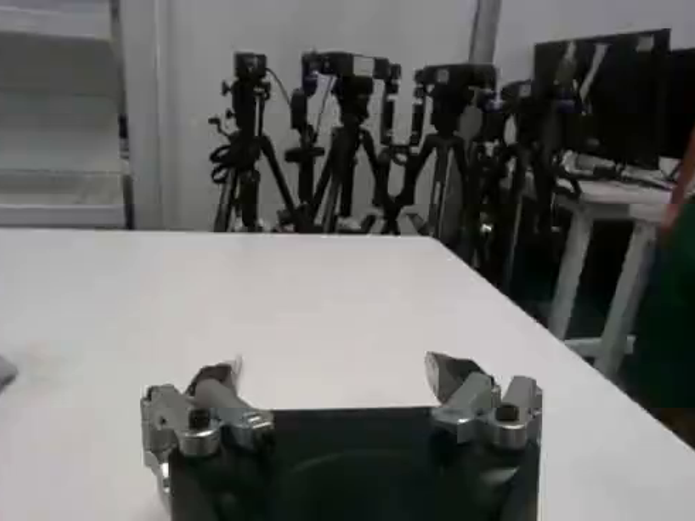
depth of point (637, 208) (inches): 42.4
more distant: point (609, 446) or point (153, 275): point (153, 275)
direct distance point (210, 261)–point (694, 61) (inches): 61.1
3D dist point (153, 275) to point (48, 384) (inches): 7.9
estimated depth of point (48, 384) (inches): 11.9
